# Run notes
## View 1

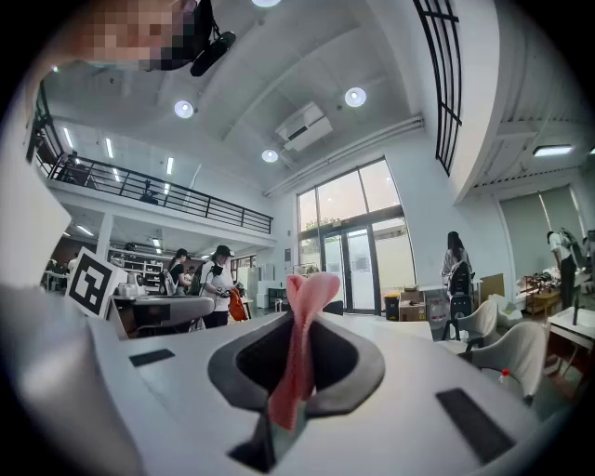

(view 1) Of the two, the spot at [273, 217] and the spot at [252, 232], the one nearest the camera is the spot at [252, 232].
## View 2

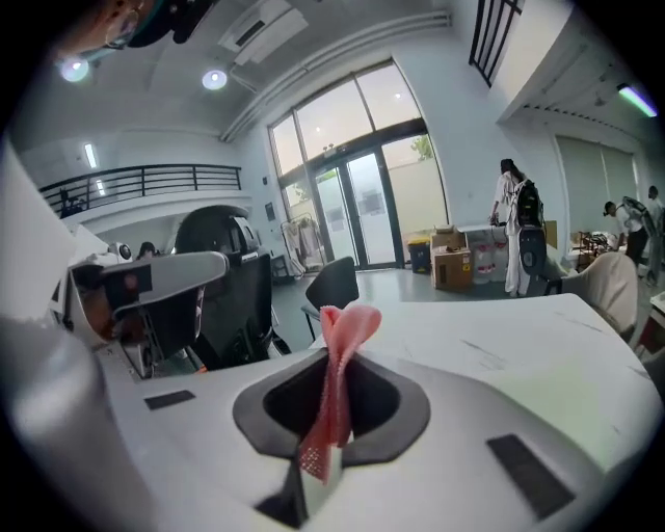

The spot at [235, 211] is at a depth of 0.4 meters.
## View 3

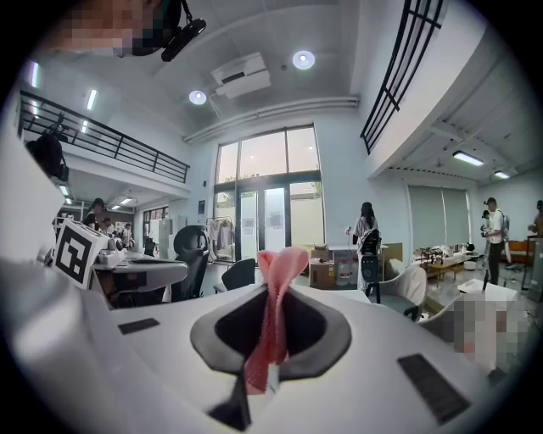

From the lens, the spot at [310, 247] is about 3.3 meters away.
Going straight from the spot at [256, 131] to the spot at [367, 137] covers 3.5 meters.
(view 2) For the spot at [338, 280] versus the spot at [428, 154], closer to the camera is the spot at [338, 280].
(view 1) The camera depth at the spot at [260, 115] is 3.5 meters.
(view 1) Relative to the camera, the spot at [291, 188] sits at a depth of 5.6 meters.
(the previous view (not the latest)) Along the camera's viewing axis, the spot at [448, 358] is 0.2 meters out.
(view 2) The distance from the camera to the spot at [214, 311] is 0.4 meters.
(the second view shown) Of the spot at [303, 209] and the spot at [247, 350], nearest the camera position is the spot at [247, 350].
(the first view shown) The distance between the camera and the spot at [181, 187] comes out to 3.2 meters.
